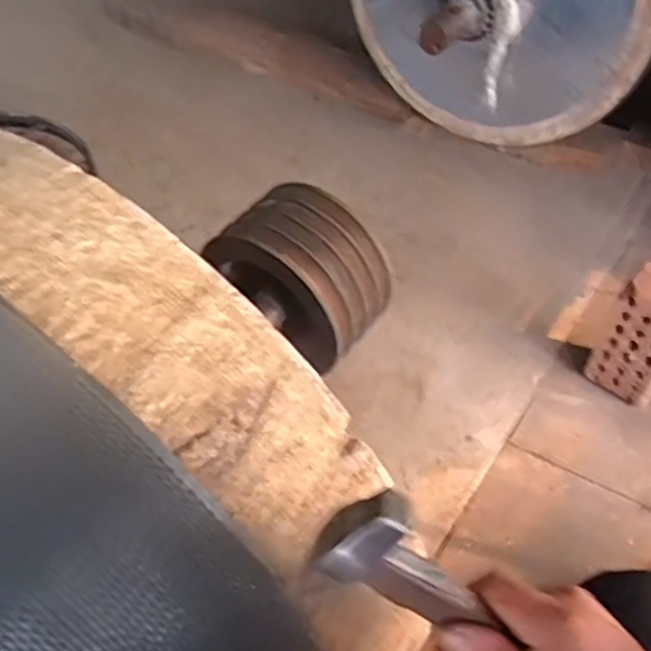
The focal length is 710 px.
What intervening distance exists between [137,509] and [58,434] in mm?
54

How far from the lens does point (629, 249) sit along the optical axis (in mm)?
1263

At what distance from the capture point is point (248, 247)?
715mm

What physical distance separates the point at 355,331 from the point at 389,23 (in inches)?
32.39

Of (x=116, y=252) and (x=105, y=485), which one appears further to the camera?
(x=116, y=252)

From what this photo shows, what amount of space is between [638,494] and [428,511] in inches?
11.92

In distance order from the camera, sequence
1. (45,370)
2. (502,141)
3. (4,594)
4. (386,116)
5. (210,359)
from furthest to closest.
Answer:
(386,116), (502,141), (210,359), (45,370), (4,594)

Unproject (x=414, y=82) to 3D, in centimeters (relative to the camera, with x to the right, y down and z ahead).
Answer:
(17.7, -48.3, 140.1)

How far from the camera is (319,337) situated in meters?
0.751

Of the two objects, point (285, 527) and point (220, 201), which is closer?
point (285, 527)

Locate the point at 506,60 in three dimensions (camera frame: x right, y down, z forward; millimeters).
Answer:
(328, -479, 1270)

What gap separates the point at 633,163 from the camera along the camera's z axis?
1407 mm

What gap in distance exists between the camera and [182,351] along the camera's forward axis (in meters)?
0.398

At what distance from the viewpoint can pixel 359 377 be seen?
1.123 meters

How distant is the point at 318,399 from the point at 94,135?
1.408m

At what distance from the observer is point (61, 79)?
1.757m

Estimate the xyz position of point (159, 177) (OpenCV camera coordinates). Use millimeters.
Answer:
(-360, -323, 1560)

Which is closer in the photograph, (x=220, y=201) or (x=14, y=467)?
(x=14, y=467)

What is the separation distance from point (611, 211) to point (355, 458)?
45.73 inches

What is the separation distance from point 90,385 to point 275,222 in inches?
15.49

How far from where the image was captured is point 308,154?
1546mm

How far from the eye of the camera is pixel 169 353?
0.395 m

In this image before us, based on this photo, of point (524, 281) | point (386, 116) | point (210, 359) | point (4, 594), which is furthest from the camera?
point (386, 116)
